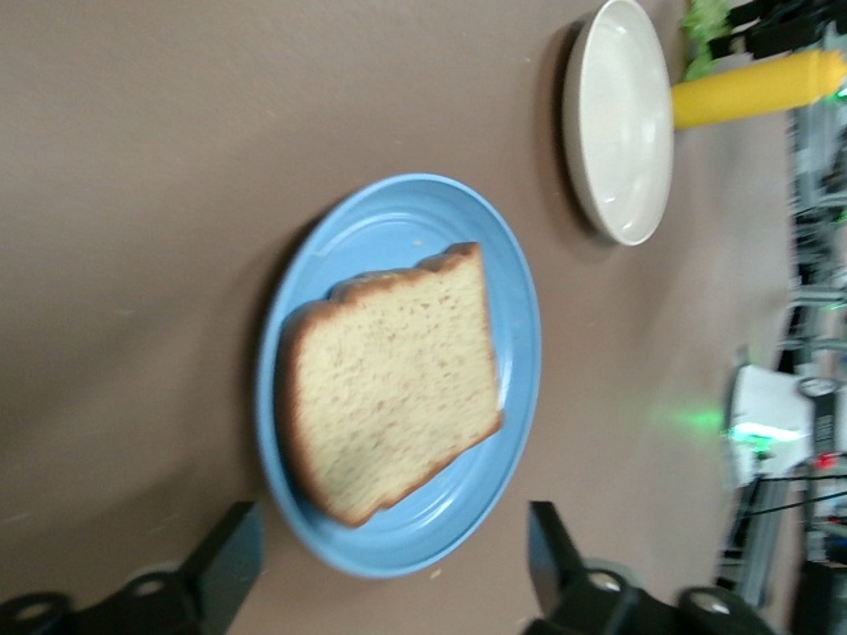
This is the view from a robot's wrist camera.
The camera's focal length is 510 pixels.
Prompt: After a 2 inches push forward along its pointing axis, is the end effector still shy of the plate located at (404, 218)?
(A) Yes
(B) No
Response: A

Prompt: Wrist camera view: which way, up or down, to aim the gripper at the plate located at (404, 218)?
(A) up
(B) down
Response: A

